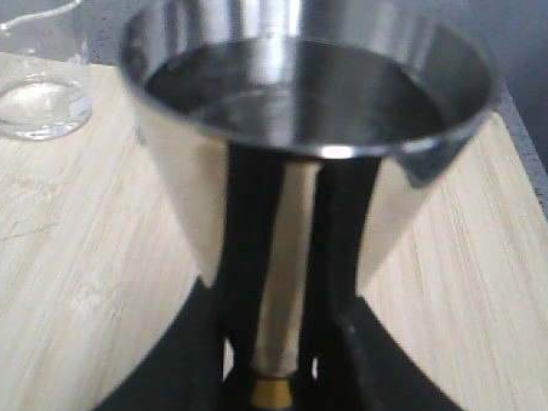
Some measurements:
depth to the spot at pixel <447, 36> (millimetres) ... 92
depth order the spot at pixel <324, 258> vs the spot at pixel <92, 194> - farther ... spot at pixel <92, 194>
the spot at pixel <404, 389> distance from lens (millimetres) ... 78
